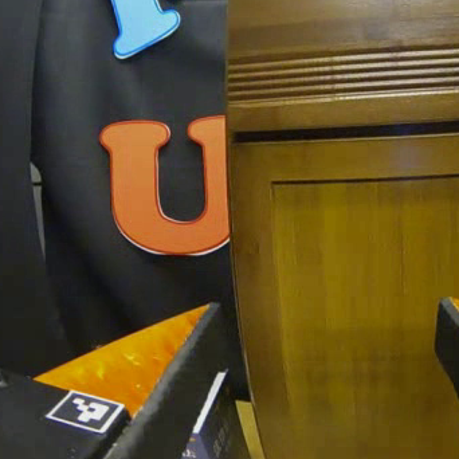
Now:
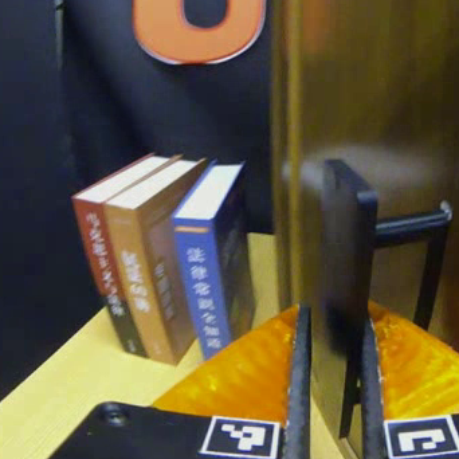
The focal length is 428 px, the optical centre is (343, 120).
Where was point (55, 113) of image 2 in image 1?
[41, 290]
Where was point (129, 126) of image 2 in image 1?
[114, 304]
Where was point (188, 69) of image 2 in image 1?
[171, 259]
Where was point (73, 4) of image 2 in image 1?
[50, 185]
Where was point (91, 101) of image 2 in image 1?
[76, 278]
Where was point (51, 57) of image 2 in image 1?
[32, 235]
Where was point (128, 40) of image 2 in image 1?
[108, 227]
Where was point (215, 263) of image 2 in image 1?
out of view
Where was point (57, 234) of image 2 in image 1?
hidden
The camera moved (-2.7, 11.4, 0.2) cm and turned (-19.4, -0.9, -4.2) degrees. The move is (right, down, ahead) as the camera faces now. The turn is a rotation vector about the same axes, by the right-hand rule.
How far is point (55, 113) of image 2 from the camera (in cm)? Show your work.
Same point in image 1: (41, 290)
Lens distortion: too large to triangulate
Depth by eye ≈ 67.3 cm
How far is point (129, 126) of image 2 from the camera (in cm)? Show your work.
Same point in image 1: (114, 304)
Lens distortion: too large to triangulate
Depth by eye ≈ 77.4 cm
